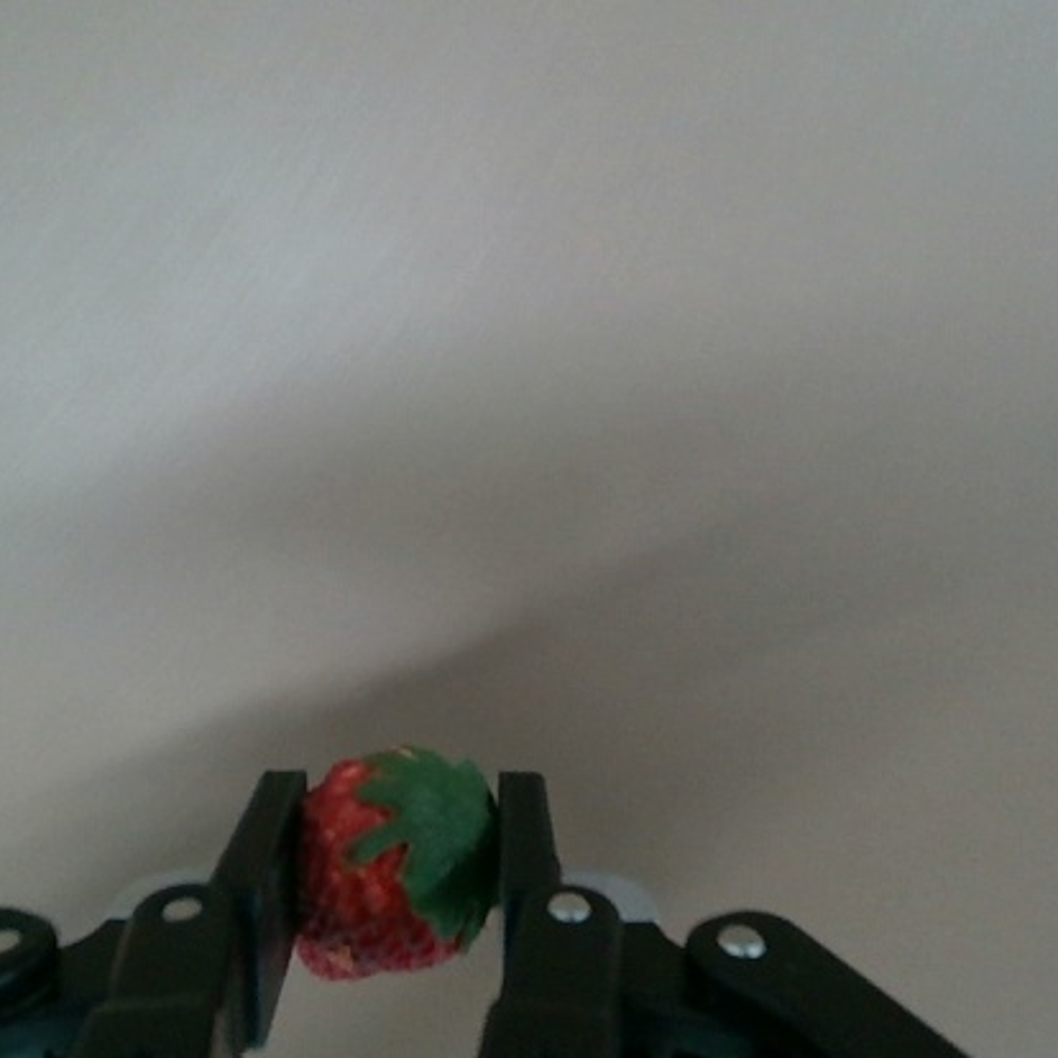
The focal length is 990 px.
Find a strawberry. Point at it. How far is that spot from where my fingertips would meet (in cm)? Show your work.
Where the fingertips would meet: pixel (398, 830), depth ≈ 16.4 cm
Strawberry: pixel (397, 839), depth ≈ 14.0 cm
Ahead = object depth − fingertip depth = 14.0 − 16.4 = -2.4 cm
Right of the fingertips ≈ 0.1 cm
Down from the fingertips ≈ -0.8 cm
Total distance = √(ahead² + right² + down²) = √((-2.4)² + 0.1² + (-0.8)²) = 2.5 cm
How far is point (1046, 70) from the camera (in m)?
0.22
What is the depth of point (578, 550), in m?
0.22
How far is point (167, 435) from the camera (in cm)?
21.1
